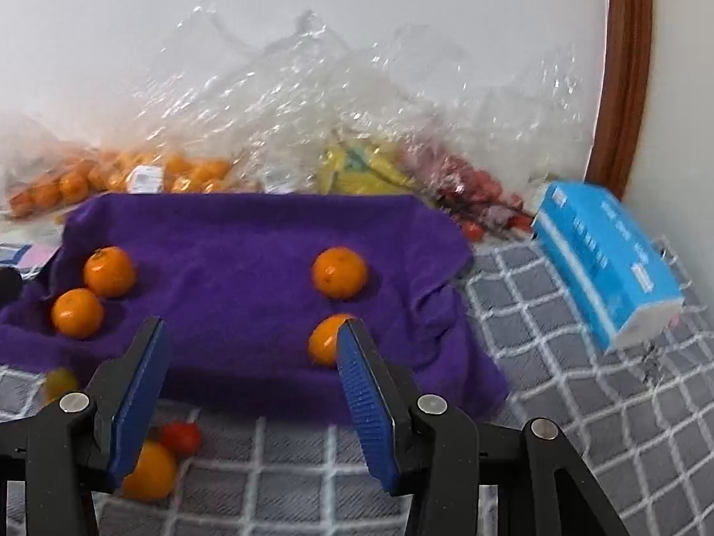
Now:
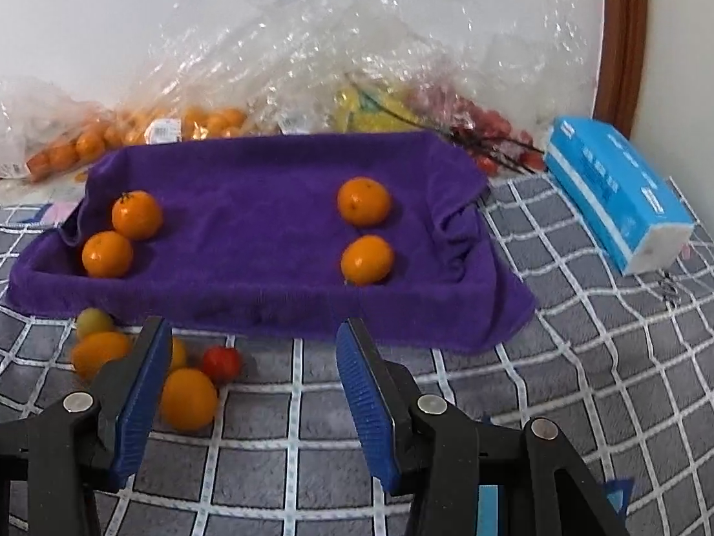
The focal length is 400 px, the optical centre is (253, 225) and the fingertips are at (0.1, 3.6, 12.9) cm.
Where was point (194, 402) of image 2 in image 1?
[153, 473]
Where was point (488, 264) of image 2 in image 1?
[462, 349]
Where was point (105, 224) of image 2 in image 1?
[77, 279]
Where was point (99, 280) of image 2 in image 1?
[67, 341]
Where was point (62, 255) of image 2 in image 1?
[34, 308]
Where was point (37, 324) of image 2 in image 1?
[8, 375]
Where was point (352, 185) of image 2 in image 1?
[328, 255]
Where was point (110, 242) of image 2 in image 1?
[81, 300]
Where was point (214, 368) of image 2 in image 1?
[175, 442]
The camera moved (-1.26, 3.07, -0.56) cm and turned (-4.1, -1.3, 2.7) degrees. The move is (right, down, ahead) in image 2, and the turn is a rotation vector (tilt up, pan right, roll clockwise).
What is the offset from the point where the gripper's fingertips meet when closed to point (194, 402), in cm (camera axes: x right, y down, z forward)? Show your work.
Match in image 1: (153, 473)
Lens distortion: too large to triangulate
Estimated depth ~ 19.2 cm
Right of the camera ~ -3.1 cm
Down from the camera ~ 9.2 cm
From the fingertips = (right, down, depth) - fingertips = (-3.1, 9.2, 19.2) - (0.1, 3.6, 12.9) = (-3.2, 5.6, 6.3) cm
Between the fingers? no
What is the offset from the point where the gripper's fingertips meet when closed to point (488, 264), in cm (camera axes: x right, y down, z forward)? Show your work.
Match in image 1: (462, 349)
Lens distortion: too large to triangulate
Estimated depth ~ 21.9 cm
Right of the camera ~ 14.8 cm
Down from the camera ~ 2.5 cm
From the fingertips = (right, down, depth) - fingertips = (14.8, 2.5, 21.9) - (0.1, 3.6, 12.9) = (14.7, -1.1, 9.0) cm
Between the fingers? no
